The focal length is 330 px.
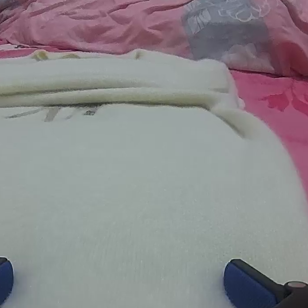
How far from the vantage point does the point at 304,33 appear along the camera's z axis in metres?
0.531

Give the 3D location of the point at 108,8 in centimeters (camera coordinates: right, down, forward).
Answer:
(-8.7, -30.7, 64.3)

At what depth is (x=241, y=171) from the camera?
0.215 metres

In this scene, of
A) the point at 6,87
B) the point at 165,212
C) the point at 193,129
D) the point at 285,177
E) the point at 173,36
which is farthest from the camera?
the point at 173,36

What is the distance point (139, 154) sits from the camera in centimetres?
23.3

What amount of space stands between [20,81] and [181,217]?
0.858 ft

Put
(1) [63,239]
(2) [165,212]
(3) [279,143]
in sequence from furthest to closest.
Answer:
(3) [279,143] > (2) [165,212] > (1) [63,239]

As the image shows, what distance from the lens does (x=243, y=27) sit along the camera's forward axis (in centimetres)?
52.6

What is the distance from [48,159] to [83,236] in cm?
8.6

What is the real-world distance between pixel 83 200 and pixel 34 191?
0.104ft

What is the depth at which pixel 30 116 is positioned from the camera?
0.301 metres

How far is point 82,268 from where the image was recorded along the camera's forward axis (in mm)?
136

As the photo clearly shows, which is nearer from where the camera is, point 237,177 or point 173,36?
point 237,177

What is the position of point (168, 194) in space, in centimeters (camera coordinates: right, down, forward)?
(0.9, 2.3, 19.1)

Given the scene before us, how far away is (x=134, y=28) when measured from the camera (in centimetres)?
56.6

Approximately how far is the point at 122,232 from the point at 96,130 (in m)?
0.126

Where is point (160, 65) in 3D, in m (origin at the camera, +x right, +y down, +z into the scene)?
(0.010, -0.114, 0.419)

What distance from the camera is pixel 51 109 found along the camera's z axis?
323 millimetres

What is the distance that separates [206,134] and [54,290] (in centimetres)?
18.5

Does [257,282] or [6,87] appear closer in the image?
[257,282]

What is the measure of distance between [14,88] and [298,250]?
0.315 metres

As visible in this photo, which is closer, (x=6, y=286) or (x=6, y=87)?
(x=6, y=286)

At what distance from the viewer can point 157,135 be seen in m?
0.262
